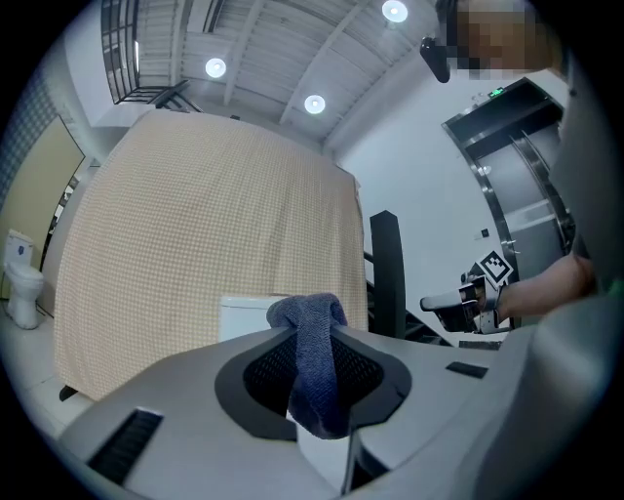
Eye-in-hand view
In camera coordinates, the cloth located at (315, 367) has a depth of 8.6cm.
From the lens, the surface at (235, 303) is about 34.2cm away.
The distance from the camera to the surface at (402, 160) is 168.0cm.
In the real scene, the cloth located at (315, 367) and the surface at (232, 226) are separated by 67.1cm, point to point.
